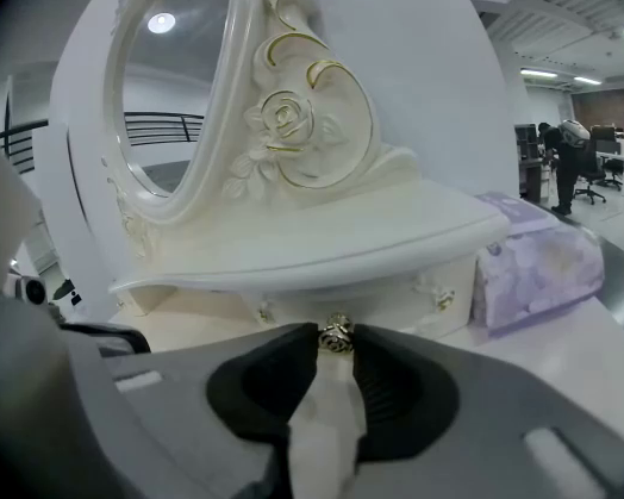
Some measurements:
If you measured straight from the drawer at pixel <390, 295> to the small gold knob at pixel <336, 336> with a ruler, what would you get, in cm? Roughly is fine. That's roughly 4 cm.
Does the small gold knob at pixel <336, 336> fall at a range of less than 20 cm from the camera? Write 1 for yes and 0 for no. 1
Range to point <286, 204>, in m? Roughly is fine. Point <286, 204> sits about 0.22 m away.
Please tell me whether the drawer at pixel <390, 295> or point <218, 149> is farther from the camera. Point <218, 149>, by depth.
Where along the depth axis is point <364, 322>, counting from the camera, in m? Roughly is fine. 0.11 m or so.
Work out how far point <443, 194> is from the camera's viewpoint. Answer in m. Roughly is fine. Its depth is about 0.10 m.
